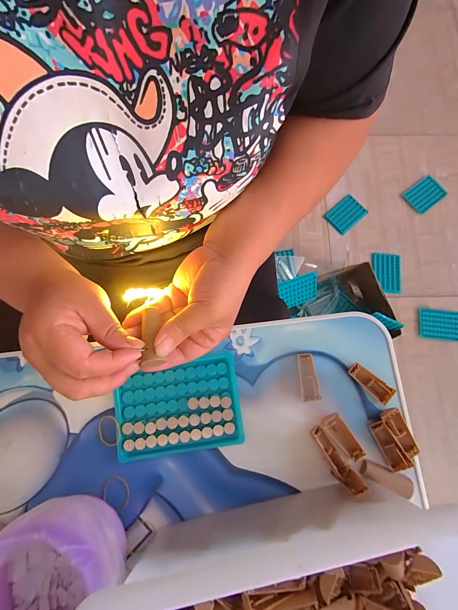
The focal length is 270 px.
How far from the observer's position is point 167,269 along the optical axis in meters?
0.32

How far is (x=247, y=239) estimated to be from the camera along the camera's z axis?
240 mm

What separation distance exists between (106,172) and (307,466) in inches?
12.93

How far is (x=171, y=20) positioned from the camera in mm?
145

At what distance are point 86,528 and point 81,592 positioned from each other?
0.297 feet

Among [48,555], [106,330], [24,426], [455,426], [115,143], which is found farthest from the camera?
[455,426]

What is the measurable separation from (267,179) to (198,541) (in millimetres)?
327

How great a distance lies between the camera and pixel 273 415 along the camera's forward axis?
0.967 ft

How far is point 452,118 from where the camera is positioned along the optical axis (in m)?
1.00

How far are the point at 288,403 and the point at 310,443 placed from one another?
4.6 cm

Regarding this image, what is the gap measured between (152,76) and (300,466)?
0.35 metres

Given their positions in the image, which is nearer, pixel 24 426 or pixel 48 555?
pixel 48 555

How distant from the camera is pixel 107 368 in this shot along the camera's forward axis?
195 mm

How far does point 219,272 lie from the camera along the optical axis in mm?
234

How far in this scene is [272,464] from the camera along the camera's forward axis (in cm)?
28.6

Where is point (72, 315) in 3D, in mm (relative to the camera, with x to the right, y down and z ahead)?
(-117, 8, 200)

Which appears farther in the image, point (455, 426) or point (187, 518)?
point (455, 426)

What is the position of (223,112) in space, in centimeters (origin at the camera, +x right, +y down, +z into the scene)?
(-0.4, -12.0, 16.8)

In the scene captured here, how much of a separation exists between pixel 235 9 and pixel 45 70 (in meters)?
0.11

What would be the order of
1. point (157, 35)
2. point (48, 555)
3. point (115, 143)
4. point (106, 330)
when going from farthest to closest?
point (48, 555) > point (106, 330) > point (115, 143) > point (157, 35)

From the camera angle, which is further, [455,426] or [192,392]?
[455,426]

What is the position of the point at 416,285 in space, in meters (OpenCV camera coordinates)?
(0.614, -0.063, 0.879)

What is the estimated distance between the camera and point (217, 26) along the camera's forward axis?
0.14 m
